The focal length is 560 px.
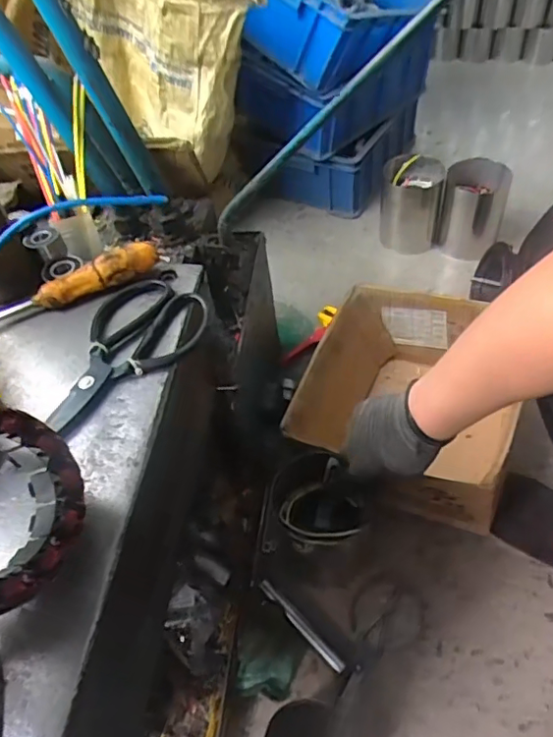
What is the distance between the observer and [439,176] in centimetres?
116.8

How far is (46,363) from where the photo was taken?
1.571 ft

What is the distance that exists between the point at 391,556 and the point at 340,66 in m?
0.84

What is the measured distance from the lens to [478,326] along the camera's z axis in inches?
17.24

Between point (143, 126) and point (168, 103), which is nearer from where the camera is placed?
point (168, 103)

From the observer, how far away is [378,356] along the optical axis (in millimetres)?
956

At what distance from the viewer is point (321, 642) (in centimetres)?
72.2

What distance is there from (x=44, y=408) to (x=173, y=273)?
6.77 inches

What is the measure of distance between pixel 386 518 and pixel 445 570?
0.342 ft

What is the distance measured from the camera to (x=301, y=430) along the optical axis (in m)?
0.81

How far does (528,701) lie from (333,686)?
0.23 metres

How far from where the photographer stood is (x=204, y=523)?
79.0 centimetres

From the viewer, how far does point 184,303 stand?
1.640ft

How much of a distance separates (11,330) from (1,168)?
387 mm

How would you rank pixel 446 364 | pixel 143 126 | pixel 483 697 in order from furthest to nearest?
pixel 143 126, pixel 483 697, pixel 446 364

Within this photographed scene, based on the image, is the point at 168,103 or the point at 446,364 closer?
the point at 446,364

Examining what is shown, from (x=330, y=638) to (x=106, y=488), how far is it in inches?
18.38

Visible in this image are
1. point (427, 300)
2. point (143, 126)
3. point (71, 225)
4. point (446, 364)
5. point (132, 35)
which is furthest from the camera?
point (143, 126)

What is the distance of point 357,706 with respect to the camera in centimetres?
68.0

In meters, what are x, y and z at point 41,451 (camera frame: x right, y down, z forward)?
(-0.145, 0.051, 0.351)

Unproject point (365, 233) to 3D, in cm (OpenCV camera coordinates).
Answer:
(20.8, -31.3, 129.7)

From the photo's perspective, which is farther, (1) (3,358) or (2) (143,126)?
(2) (143,126)

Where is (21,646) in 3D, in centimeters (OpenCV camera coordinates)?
(-15.1, 16.4, 33.7)
